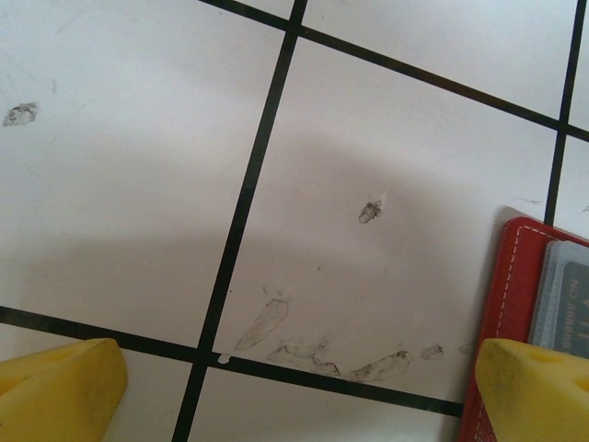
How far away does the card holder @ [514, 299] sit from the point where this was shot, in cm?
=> 11.4 cm
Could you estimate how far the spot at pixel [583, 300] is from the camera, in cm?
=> 11.3 cm
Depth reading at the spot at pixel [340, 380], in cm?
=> 10.4 cm
